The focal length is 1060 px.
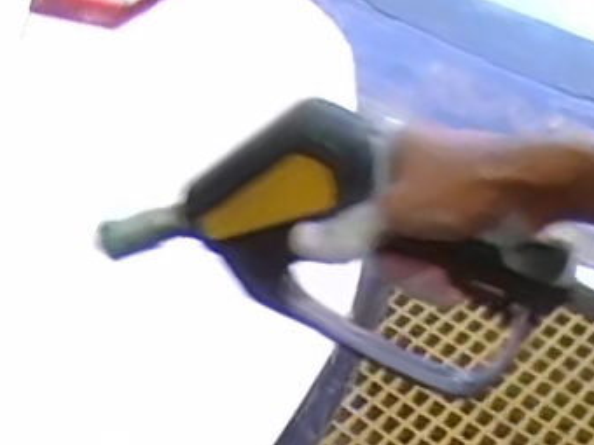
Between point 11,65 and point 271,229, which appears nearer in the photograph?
point 271,229

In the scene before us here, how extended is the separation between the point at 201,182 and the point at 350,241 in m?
0.091

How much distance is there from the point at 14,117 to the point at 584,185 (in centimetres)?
48.7

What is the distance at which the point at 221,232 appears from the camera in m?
0.551

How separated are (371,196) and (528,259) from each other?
3.33 inches

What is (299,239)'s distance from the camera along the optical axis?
0.516 m

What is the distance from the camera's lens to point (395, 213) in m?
0.504

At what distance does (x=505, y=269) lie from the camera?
521 millimetres

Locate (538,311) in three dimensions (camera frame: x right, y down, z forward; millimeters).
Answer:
(123, 45, 529)

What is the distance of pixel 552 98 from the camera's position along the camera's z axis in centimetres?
251.1

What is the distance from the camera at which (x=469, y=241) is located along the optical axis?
51.8cm

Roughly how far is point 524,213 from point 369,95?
2.082 meters

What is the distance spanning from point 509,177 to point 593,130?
215.2 cm

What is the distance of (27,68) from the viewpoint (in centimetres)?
81.9

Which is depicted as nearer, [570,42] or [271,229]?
[271,229]

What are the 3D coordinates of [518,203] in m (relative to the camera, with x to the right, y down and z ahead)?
(0.104, -0.009, 0.490)

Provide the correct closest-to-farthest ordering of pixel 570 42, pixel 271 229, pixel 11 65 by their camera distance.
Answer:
pixel 271 229
pixel 11 65
pixel 570 42

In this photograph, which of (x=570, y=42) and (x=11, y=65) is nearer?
(x=11, y=65)

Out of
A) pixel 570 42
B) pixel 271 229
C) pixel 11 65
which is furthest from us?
pixel 570 42

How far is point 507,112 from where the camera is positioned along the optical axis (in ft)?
8.330

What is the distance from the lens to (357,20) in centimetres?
286.6

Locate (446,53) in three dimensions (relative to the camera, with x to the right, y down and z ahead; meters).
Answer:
(0.383, -0.434, 2.687)
